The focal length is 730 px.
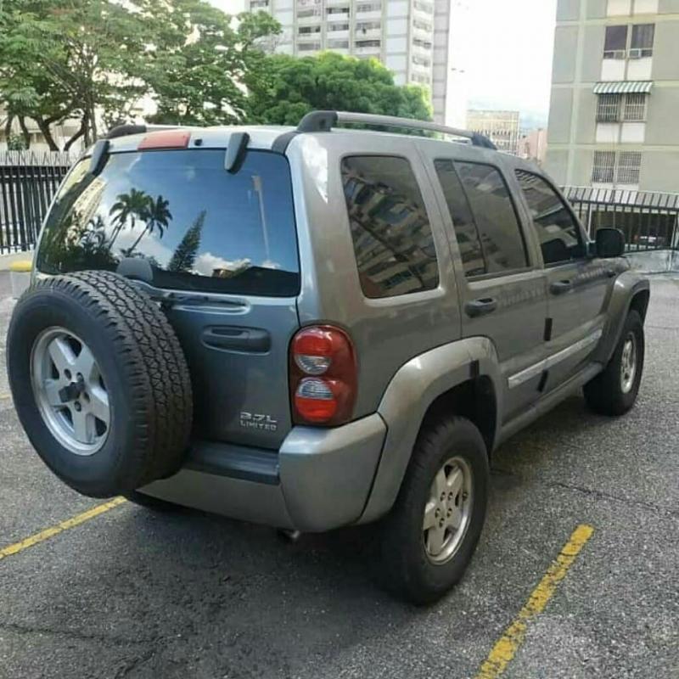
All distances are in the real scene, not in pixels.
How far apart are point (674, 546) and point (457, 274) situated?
1.70 m

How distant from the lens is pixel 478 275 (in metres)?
3.27

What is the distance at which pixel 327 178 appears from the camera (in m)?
2.57

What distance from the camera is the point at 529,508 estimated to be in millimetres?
3859

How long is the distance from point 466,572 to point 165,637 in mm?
1312

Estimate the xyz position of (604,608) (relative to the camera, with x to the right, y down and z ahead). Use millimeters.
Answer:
(1071, 1088, 2938)

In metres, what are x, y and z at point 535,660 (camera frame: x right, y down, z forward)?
(0.71, 1.16, 2.62)

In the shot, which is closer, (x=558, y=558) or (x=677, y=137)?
(x=558, y=558)

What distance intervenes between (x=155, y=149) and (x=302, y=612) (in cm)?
195

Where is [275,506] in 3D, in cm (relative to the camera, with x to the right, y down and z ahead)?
(-22, 58, 253)

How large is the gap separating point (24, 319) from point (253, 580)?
1.46 metres

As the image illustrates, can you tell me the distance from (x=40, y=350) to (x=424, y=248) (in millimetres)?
1535

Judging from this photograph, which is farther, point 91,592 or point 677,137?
point 677,137

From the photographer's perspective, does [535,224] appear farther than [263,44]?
No

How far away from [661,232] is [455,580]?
12.9 meters

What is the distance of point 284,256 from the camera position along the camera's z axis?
8.25 ft

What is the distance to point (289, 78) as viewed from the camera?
45812 mm

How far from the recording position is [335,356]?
2.44 metres

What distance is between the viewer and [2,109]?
27047mm

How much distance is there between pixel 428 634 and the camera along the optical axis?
2.79 m

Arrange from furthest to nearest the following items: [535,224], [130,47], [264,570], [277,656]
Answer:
[130,47]
[535,224]
[264,570]
[277,656]

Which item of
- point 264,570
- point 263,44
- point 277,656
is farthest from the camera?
point 263,44

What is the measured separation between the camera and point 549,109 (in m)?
39.7
